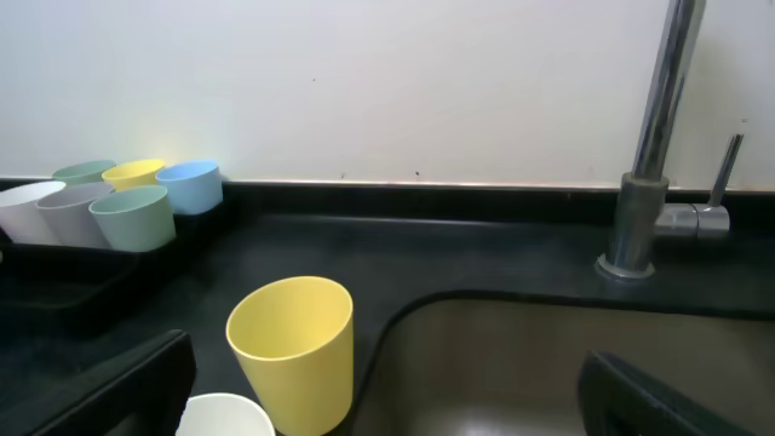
Tell me how much farther the gripper must advance to line up with the faucet @ (647, 217). (in centimetres) Round it. Answer: 24 cm.
The yellow cup @ (288, 325): how far in front of the fingers, along the direction the hand points, in centimetres? Round it. Answer: 14 cm.
What's the horizontal offset of the yellow cup @ (288, 325) from the tool tip in this view, in centimetres? Round it. Answer: 7 cm left.
Which direction and how far sideways to align the fingertips with the faucet @ (647, 217), in centimetres? Round it. Answer: 23 cm right.
